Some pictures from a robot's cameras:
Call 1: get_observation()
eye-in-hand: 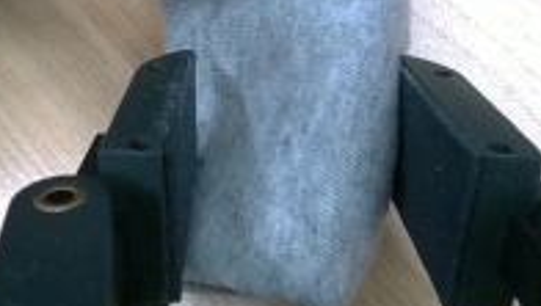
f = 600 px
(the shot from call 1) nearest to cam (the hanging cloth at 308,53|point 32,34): hanging cloth at 308,53
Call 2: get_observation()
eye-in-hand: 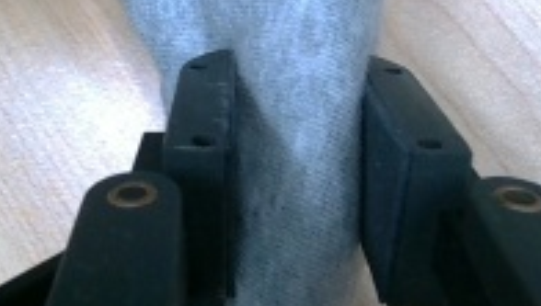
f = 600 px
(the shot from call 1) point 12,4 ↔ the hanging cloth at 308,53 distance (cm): 9.6
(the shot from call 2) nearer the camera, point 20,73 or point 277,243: point 277,243
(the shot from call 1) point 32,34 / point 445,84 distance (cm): 10.3
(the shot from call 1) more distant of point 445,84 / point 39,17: point 39,17
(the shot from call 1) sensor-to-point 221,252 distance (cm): 8.4
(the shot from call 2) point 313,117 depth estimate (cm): 8.3
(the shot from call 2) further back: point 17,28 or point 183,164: point 17,28
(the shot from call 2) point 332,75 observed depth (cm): 8.3
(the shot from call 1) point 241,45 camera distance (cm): 9.3
